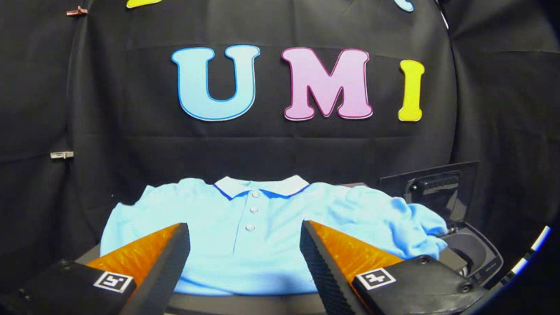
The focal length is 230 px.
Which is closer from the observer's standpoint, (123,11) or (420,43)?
(123,11)

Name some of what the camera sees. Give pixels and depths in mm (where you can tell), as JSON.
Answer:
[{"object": "washing machine", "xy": [475, 254]}, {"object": "light blue polo shirt", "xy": [254, 229], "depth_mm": 244}]

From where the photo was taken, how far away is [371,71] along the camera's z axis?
0.853 m

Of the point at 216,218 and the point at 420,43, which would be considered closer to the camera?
the point at 216,218

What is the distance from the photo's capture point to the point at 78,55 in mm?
522

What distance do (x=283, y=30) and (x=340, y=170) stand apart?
67.6 cm

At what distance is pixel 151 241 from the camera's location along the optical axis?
11.1 cm

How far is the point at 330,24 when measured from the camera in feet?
2.552

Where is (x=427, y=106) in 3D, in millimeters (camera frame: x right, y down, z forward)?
(739, -253, 944)

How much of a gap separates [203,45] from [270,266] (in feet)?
2.676

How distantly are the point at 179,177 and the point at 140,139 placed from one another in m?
0.224

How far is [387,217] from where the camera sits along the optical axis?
245mm

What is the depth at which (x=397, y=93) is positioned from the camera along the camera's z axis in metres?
0.899

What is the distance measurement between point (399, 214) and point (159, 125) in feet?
2.617

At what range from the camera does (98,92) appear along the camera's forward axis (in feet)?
2.063

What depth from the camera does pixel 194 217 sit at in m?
0.259

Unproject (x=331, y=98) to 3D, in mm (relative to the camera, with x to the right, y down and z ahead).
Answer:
(207, -257, 858)

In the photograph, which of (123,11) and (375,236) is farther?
(123,11)
